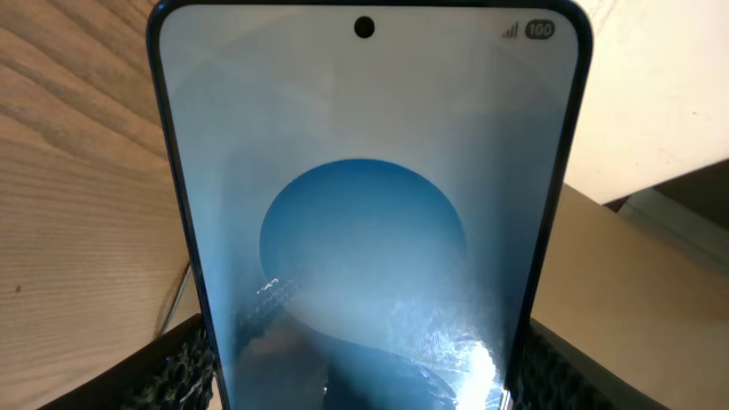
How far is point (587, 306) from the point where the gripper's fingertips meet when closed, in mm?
801

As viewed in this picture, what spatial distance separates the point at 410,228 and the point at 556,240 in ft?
2.649

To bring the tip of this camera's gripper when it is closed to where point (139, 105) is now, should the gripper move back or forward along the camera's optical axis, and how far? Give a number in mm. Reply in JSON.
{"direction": "forward", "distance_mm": 101}

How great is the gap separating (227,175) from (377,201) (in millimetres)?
30

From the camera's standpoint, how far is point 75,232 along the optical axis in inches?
8.38

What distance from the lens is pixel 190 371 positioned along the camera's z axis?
81 millimetres

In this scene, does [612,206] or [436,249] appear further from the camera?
[612,206]

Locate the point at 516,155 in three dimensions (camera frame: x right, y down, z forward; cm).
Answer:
(2.8, -0.9, 6.9)

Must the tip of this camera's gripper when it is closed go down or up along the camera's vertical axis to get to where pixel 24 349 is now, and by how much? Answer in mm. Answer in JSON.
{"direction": "down", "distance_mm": 58}

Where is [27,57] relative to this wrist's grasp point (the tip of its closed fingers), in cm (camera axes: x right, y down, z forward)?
(-13.4, -9.2, 5.1)

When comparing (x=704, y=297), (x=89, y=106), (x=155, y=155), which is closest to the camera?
(x=89, y=106)

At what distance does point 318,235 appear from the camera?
0.076 m

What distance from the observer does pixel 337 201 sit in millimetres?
73

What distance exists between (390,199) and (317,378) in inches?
2.01

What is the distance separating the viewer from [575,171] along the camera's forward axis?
28.37 inches

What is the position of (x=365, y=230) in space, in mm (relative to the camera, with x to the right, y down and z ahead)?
(-1, 5, 75)

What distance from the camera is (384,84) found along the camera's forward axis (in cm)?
6.5

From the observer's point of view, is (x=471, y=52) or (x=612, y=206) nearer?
(x=471, y=52)

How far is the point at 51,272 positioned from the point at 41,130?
0.321 feet

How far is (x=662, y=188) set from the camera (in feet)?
2.482

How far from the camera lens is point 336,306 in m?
0.083

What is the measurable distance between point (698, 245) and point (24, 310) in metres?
1.022

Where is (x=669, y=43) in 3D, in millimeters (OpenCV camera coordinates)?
(283, -152, 344)

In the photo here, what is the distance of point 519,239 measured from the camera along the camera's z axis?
7.5cm

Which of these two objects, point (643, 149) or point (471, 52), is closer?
point (471, 52)

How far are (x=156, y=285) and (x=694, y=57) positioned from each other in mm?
522

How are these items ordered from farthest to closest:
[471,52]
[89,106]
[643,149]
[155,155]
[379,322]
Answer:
[643,149] → [155,155] → [89,106] → [379,322] → [471,52]
